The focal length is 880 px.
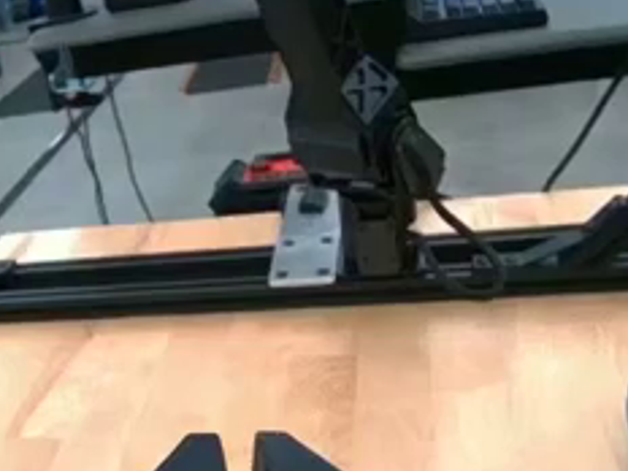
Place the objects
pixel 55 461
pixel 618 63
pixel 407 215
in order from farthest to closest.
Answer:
pixel 618 63, pixel 407 215, pixel 55 461

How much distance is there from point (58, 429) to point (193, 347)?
122 mm

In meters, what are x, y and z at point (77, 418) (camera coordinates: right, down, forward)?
(-0.163, 0.125, 0.578)

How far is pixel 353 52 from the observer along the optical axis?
0.596 metres

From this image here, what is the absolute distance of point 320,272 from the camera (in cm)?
68.4

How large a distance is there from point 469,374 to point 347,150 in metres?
0.170

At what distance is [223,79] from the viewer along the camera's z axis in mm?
4135

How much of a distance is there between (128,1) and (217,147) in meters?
2.278

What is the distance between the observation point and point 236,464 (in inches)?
20.52

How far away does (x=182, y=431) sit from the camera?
0.554m

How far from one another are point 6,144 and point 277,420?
374.9 cm

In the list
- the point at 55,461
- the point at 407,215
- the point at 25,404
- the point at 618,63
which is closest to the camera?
the point at 55,461

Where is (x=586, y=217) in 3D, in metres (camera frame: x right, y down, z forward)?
(0.215, -0.012, 0.762)

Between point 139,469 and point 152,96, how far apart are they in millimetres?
3697

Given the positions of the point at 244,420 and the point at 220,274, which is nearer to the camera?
the point at 244,420

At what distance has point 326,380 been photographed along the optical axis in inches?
23.35

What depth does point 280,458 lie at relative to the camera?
0.096 metres

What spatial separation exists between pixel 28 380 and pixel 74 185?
9.368 ft

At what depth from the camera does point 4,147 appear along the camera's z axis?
12.963ft

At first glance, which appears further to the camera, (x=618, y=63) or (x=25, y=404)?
(x=618, y=63)

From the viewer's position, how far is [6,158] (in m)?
3.787

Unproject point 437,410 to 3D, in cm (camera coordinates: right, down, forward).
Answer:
(7.4, 10.8, 55.3)

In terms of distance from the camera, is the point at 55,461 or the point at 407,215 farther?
the point at 407,215
